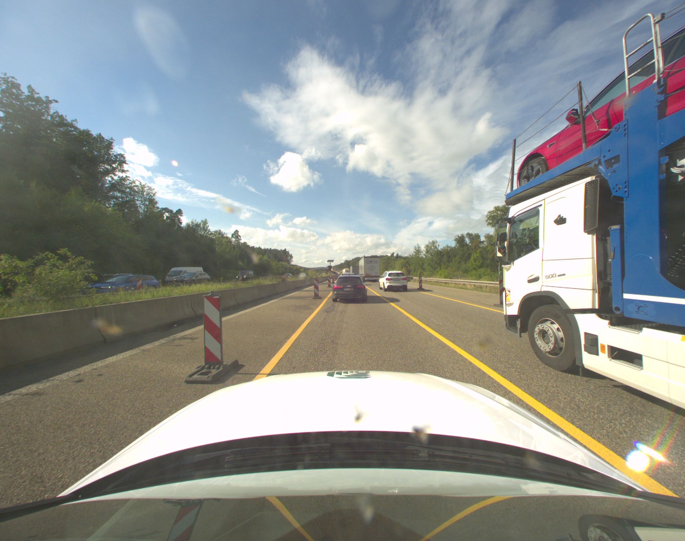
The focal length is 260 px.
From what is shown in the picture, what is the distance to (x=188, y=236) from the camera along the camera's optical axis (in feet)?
254

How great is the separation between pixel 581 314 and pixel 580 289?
40 cm

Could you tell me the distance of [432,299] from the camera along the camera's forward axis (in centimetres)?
1422

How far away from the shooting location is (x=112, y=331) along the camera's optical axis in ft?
20.6

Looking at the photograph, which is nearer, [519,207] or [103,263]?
[519,207]

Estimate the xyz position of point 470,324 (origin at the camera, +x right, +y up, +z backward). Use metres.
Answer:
(3.63, -1.52, -7.39)

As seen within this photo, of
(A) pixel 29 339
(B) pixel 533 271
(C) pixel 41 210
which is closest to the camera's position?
(B) pixel 533 271

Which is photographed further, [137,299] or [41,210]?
[41,210]

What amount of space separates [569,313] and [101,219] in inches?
1547

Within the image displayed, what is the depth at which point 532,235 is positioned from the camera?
4.58 metres

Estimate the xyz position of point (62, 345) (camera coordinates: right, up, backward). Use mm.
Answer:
(-5462, -1457, -5194)

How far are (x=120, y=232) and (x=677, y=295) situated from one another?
131 ft

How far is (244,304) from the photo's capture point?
44.9ft

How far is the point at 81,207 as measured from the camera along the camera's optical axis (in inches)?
1081

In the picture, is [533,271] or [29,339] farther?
[29,339]

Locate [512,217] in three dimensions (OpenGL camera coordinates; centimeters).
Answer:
(310, 95, -476)

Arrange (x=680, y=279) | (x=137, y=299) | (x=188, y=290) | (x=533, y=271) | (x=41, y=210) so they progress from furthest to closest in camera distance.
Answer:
(x=41, y=210) → (x=188, y=290) → (x=137, y=299) → (x=533, y=271) → (x=680, y=279)

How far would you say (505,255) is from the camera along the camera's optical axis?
4.87 meters

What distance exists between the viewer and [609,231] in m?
3.14

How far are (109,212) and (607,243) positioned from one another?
4010 centimetres

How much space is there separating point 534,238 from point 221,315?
551cm

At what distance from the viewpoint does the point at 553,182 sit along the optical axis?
4.02 metres

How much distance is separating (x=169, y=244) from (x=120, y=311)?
3922cm
